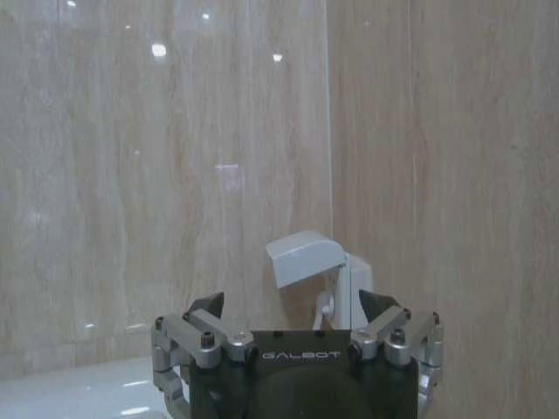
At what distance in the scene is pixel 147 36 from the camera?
17.05 inches

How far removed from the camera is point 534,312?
7.42 inches

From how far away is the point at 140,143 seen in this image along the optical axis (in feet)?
1.382

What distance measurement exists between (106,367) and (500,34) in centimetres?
52.4

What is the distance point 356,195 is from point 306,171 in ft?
0.285

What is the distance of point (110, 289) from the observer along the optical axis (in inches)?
15.98

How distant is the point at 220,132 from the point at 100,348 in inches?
11.77

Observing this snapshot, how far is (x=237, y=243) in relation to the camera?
1.435ft

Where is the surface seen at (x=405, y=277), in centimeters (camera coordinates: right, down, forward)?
(14.2, 5.2, 32.7)

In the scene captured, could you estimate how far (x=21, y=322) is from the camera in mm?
390

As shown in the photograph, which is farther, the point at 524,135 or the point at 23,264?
the point at 23,264

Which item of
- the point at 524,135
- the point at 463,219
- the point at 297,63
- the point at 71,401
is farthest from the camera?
the point at 297,63

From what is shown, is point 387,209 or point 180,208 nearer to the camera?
point 387,209

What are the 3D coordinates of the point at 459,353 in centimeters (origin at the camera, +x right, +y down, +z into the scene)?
(15.9, 9.2, 25.3)

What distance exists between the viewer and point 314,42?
48.2 cm

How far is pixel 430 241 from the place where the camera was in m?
0.285

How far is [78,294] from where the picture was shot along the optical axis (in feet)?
1.312

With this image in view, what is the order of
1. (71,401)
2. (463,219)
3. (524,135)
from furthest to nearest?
1. (71,401)
2. (463,219)
3. (524,135)

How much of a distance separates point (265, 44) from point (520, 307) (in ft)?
1.392

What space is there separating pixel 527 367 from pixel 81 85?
0.563 metres

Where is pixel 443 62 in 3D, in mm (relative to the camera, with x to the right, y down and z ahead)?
(147, -107, 257)

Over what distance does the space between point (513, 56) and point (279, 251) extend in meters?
0.289
